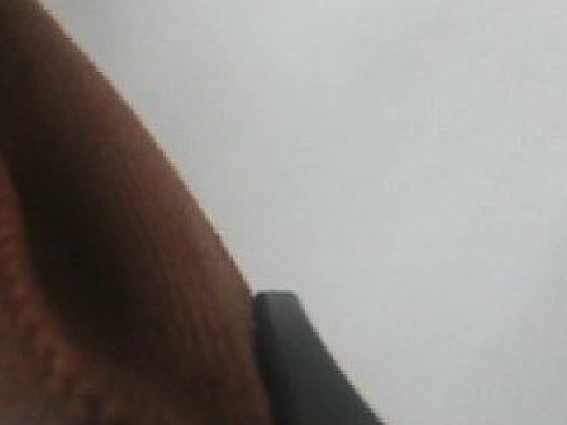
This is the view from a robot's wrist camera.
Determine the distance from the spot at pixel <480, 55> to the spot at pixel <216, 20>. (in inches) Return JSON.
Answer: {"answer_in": 6.3}
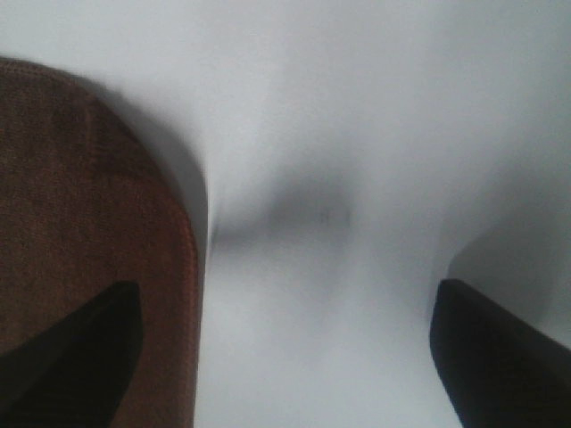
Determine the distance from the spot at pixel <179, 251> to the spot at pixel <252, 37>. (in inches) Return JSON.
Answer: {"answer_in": 2.8}
